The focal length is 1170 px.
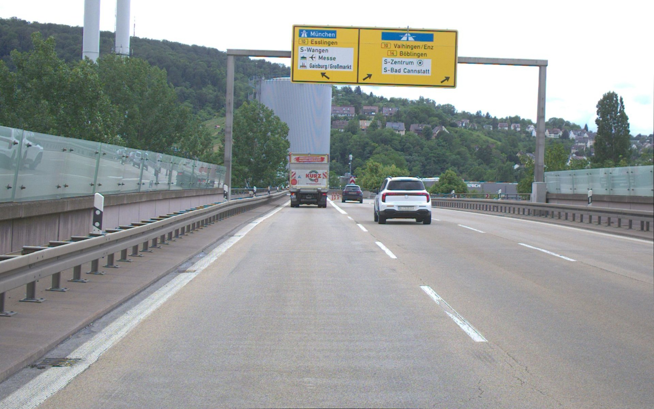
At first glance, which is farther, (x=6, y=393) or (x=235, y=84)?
(x=235, y=84)

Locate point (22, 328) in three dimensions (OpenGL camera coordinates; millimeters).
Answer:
(-2932, -1232, -11308)

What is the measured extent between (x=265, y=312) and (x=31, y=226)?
4.79 m

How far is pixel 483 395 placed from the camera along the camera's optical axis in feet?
28.1

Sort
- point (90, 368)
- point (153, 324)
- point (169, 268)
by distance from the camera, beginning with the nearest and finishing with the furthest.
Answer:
1. point (90, 368)
2. point (153, 324)
3. point (169, 268)

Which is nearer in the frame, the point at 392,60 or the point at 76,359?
the point at 76,359

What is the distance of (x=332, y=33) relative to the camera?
184ft

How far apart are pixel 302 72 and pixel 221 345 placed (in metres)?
45.8

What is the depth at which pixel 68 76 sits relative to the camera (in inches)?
2294

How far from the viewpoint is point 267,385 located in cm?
884

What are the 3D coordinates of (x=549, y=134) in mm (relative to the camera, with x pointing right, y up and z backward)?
(10865, 3157, -56292)

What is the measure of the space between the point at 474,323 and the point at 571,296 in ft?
12.1

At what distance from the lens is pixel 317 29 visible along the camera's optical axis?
56228 mm

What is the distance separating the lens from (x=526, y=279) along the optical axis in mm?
18752

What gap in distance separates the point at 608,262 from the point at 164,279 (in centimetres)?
962

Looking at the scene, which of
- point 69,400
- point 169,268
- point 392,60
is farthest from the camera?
point 392,60

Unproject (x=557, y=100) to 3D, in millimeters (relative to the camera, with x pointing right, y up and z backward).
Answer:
(11239, 4793, -56378)

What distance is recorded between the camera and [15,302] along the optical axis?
12.3m

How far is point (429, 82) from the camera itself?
56.2 m

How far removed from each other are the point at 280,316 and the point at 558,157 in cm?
5282

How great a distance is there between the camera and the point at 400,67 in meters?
56.2

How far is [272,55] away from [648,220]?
26.1 metres
